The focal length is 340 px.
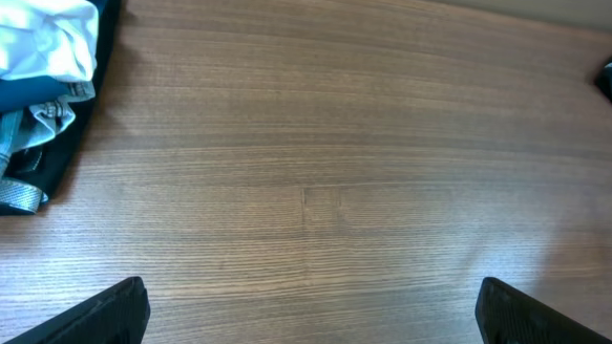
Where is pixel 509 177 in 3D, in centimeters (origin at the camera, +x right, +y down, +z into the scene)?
(24.6, 0.7, 40.3)

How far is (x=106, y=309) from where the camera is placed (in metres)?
0.078

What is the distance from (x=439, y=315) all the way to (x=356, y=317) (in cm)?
8.6

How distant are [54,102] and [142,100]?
7.8 centimetres

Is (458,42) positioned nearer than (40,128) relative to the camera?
No

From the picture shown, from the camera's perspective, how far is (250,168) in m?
0.335

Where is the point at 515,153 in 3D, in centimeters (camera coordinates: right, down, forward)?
(26.4, -2.3, 41.8)

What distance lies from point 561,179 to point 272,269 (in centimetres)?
38.0

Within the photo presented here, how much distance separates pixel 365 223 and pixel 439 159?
123 mm

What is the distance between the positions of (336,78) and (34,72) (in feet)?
0.909

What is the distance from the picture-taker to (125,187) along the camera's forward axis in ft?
0.997

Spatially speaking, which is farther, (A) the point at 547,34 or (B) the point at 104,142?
(A) the point at 547,34

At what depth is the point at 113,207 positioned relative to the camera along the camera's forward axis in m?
0.296

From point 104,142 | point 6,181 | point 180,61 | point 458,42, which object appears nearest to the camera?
point 6,181

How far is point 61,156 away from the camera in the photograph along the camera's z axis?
0.286 m

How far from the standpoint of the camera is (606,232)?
0.407 meters

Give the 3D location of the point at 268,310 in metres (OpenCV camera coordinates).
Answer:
(-0.032, 0.120, 0.294)

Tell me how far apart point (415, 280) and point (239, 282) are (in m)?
0.169

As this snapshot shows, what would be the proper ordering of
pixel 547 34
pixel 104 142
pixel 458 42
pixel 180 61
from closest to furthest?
pixel 104 142 < pixel 180 61 < pixel 458 42 < pixel 547 34

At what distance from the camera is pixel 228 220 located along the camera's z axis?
31.3 centimetres

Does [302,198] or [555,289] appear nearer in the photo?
[302,198]

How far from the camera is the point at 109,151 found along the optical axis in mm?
312

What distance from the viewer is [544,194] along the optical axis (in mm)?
406
